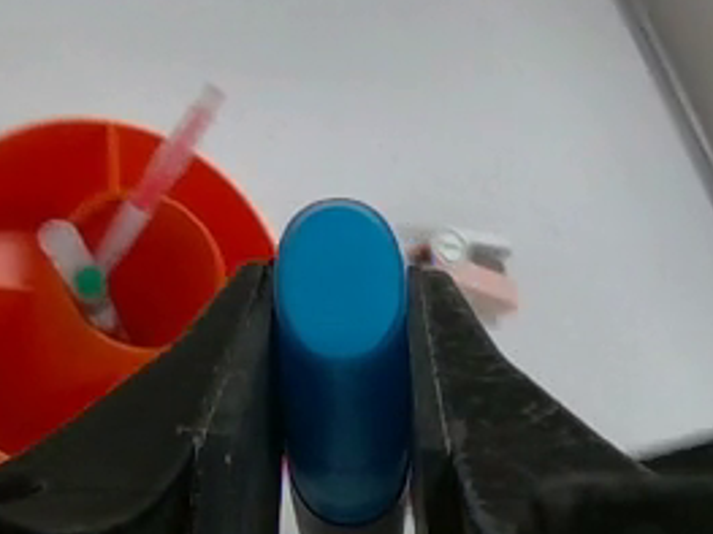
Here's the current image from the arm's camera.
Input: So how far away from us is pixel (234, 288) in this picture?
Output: 5.1 inches.
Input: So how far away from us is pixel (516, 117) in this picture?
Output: 27.9 inches.
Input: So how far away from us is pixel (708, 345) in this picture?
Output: 28.4 inches.
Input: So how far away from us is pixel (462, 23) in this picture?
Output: 28.2 inches.
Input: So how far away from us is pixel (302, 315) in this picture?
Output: 4.6 inches.
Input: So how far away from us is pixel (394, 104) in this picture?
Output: 25.5 inches.
